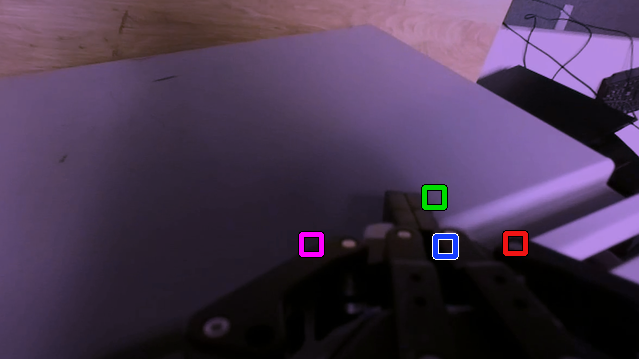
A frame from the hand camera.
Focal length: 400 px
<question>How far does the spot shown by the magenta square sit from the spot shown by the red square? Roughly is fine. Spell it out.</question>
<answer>Eight centimetres</answer>
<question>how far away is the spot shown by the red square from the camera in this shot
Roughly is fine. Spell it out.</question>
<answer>Twelve centimetres</answer>
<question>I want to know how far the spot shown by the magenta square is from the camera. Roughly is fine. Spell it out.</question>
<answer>Sixteen centimetres</answer>
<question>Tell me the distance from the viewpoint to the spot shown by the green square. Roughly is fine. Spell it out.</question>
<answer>Nineteen centimetres</answer>
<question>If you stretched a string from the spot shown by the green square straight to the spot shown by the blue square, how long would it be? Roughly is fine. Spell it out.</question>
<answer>Seven centimetres</answer>
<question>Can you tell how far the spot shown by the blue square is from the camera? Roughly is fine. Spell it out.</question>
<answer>Twelve centimetres</answer>
